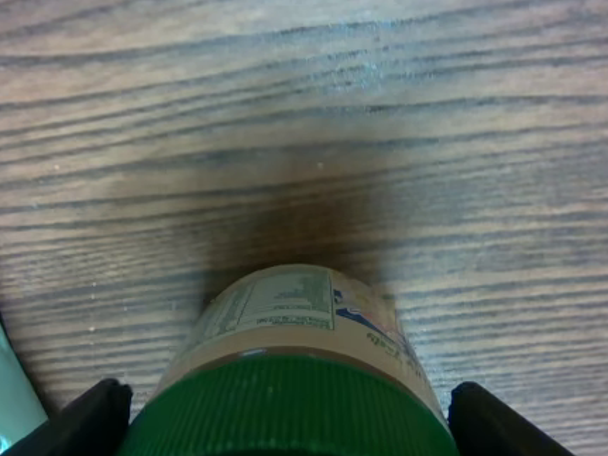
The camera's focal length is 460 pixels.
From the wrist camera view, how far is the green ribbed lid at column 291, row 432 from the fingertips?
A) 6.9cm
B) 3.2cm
B
